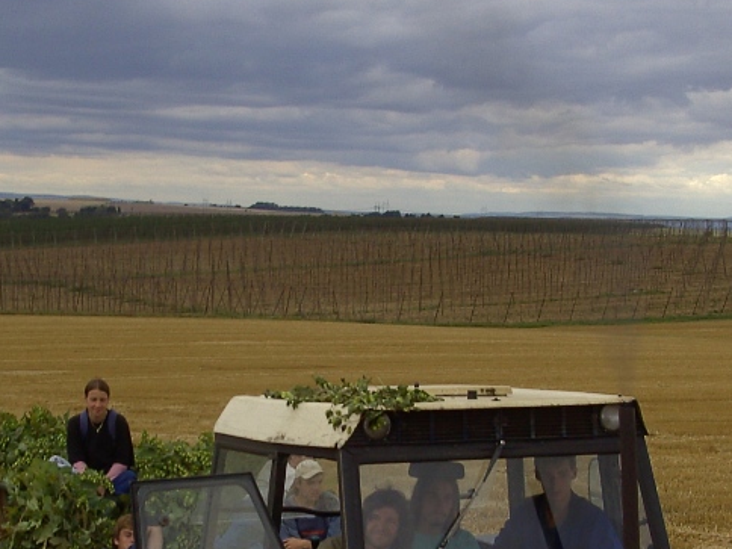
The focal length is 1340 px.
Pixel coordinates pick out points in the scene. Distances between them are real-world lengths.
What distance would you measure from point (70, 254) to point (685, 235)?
3257cm

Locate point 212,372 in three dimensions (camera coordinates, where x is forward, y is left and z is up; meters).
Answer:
(30.56, 3.51, -2.25)

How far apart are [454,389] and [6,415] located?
419cm

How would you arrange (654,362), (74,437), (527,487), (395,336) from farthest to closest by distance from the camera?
(395,336), (654,362), (74,437), (527,487)

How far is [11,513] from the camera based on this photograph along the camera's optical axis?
22.5ft

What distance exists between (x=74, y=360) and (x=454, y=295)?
30802mm

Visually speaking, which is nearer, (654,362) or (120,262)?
(654,362)

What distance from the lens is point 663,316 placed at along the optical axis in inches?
2078

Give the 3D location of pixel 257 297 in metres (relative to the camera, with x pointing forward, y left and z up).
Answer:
(62.01, 5.00, -1.06)

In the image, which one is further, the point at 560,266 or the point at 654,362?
the point at 560,266

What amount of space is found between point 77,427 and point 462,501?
4142 millimetres

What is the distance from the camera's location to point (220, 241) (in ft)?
254

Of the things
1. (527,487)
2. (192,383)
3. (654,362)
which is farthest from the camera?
(654,362)

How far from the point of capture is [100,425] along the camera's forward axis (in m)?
8.09

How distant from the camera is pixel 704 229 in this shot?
7191 cm

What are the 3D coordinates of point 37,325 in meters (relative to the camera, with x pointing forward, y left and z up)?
(45.33, 11.19, -1.74)

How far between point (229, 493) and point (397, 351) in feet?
105

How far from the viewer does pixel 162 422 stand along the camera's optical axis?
21689mm

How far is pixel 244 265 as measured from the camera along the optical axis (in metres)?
70.7

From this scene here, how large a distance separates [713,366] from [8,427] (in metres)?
26.2

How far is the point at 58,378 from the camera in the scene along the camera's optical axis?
29.6m

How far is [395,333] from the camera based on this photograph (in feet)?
144
